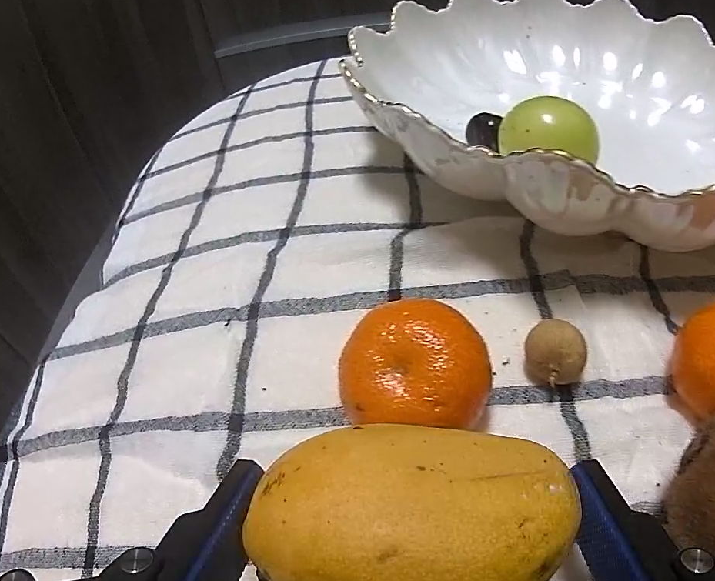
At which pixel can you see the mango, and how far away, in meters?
[410, 525], 0.079 meters

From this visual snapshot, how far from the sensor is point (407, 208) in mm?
237

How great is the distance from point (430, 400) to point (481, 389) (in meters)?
0.017

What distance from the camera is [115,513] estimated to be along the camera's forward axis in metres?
0.146

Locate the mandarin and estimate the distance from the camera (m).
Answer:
(414, 361), 0.131 m

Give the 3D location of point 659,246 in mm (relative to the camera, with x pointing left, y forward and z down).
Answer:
(-123, 165, -21)

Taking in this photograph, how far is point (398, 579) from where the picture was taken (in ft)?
0.245

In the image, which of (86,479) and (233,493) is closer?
(233,493)

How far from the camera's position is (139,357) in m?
0.196

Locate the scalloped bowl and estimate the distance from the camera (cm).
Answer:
[689, 202], 13.0 cm

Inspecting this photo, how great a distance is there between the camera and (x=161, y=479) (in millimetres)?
153

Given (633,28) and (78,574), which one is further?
(633,28)

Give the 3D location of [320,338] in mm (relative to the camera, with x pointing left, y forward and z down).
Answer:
(15, 187, 19)

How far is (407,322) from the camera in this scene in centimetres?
13.8

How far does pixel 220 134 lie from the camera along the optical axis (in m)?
0.337

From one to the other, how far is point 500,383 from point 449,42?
0.841 ft

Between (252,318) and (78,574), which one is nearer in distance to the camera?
(78,574)

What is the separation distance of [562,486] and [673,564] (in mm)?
32

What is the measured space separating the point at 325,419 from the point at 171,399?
0.066m

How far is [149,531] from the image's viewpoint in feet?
0.458
